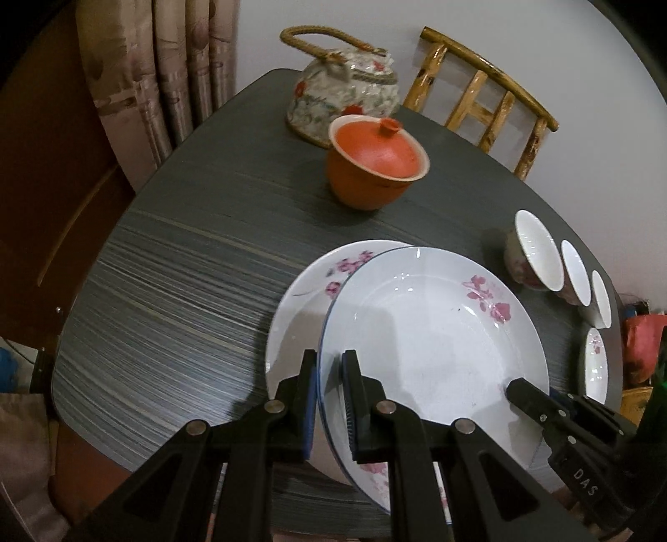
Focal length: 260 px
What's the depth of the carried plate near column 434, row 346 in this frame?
15.3 centimeters
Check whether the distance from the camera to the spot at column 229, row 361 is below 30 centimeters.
yes
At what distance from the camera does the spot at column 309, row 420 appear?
7.4 centimeters
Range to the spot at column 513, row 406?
13.8 centimeters
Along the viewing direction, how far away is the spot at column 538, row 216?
37.7 centimeters
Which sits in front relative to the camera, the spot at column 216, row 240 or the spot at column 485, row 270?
the spot at column 485, row 270
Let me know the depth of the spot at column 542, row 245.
27.0 centimeters
